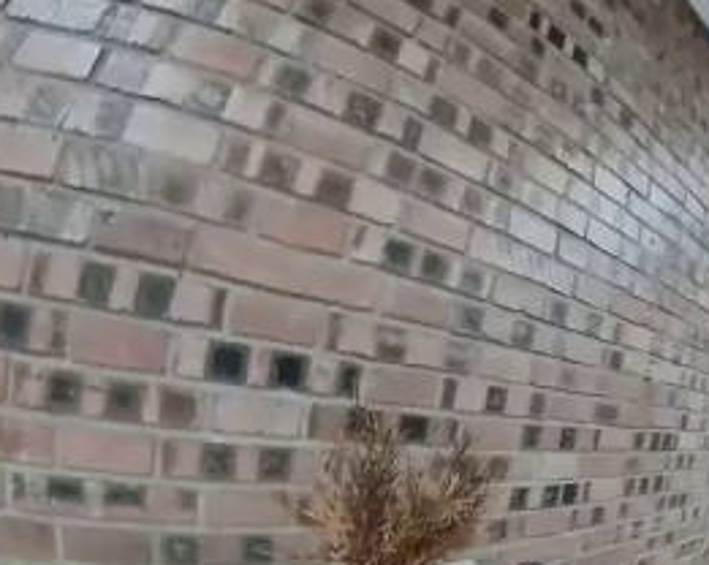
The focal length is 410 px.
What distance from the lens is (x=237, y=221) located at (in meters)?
0.546

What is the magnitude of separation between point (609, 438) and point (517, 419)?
0.281m

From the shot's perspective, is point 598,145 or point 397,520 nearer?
point 397,520

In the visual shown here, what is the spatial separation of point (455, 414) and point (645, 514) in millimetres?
673

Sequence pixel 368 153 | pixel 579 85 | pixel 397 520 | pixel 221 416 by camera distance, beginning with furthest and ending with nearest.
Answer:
1. pixel 579 85
2. pixel 368 153
3. pixel 221 416
4. pixel 397 520

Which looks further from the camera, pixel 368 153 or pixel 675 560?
pixel 675 560

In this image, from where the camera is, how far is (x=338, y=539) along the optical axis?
1.241ft

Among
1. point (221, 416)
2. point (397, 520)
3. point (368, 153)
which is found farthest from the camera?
point (368, 153)

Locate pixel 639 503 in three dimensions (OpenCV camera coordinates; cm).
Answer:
(66.1, 53.6, 72.6)

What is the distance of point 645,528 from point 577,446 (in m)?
0.411

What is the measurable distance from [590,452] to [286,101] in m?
0.815

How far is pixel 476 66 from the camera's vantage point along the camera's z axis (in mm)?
669

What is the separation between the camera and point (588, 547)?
0.664m

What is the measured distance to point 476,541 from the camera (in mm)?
593

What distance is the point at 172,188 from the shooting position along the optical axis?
526 mm

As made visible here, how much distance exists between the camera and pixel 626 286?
0.752 m

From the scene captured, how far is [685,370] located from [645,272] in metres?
0.333

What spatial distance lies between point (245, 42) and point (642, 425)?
104.2 cm

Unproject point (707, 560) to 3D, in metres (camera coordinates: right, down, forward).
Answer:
(1.140, 0.952, 0.820)

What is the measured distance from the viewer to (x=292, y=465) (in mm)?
533

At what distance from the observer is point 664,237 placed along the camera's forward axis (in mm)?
812

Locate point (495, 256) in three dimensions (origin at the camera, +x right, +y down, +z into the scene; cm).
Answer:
(22.3, -4.8, 65.3)

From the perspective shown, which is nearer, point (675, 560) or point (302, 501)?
point (302, 501)
